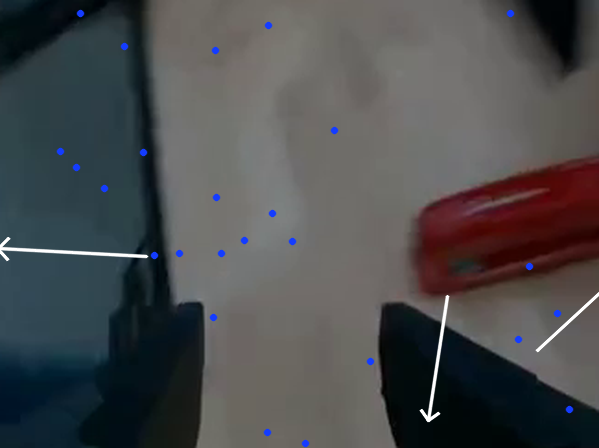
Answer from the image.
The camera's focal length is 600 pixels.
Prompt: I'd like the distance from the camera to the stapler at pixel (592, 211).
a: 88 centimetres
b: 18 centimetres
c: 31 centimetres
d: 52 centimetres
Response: c

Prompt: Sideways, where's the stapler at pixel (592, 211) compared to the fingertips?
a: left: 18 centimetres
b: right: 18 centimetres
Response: b

